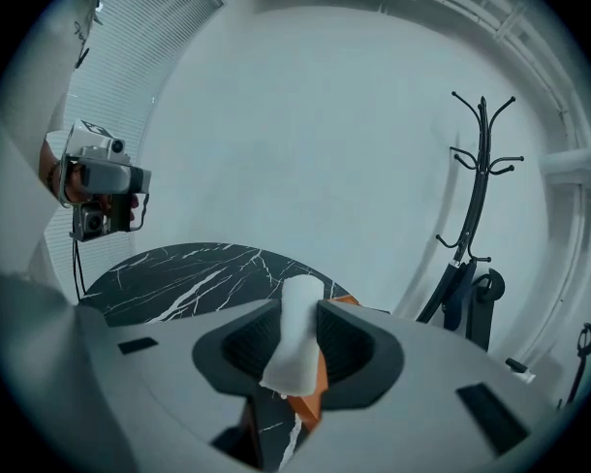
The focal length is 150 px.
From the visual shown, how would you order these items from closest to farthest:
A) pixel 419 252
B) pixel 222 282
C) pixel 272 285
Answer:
pixel 222 282 < pixel 272 285 < pixel 419 252

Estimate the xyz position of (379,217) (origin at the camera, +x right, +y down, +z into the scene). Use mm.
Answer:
(376, -82, 595)

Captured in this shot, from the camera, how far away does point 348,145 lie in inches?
22.22

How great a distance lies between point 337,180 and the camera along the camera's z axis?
61.0 cm

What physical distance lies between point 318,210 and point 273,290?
1.292 ft

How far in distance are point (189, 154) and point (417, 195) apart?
52.90 inches

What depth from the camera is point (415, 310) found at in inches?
24.58

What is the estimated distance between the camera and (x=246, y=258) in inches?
24.02

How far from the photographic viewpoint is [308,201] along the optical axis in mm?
659

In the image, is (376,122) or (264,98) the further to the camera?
(264,98)

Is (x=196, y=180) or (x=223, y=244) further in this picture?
(x=196, y=180)

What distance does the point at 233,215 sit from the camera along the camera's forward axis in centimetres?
77.0

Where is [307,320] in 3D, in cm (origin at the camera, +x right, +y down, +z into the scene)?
(0.9, 6.5, 10.5)

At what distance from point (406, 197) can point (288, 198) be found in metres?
0.550

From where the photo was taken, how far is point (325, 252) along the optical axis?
2.254ft

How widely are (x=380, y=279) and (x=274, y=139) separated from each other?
87.2cm

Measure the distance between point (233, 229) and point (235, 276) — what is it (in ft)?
1.288

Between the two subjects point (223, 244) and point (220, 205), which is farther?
point (220, 205)

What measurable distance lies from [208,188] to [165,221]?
45.2 centimetres

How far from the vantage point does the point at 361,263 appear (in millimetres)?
652

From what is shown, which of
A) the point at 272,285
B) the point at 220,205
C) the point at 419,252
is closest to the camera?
the point at 272,285

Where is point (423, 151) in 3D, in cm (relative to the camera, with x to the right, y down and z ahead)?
(59.5, -38.8, 47.5)

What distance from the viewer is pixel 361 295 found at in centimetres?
68.0
